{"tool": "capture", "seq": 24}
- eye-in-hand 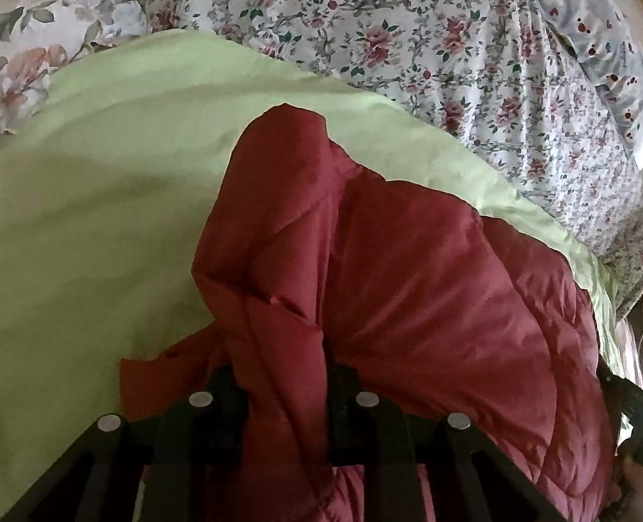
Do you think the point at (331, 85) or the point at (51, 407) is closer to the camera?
the point at (51, 407)
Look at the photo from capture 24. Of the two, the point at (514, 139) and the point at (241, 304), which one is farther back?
the point at (514, 139)
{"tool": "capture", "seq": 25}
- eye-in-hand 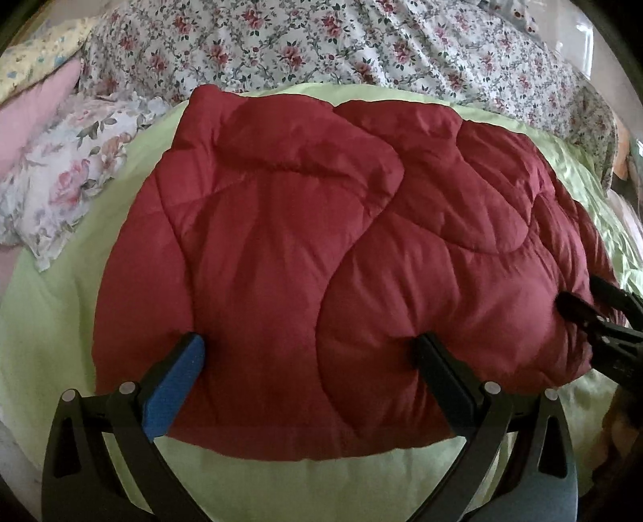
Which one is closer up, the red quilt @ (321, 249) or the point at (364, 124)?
the red quilt @ (321, 249)
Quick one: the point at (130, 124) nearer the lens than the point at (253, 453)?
no
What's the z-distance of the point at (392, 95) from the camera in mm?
377 mm
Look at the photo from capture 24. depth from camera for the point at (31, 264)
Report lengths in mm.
118 mm
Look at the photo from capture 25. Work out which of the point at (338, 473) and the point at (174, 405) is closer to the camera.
the point at (174, 405)
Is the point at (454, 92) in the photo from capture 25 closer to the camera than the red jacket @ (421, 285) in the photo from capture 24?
no
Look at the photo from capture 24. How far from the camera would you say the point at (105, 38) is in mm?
203 mm
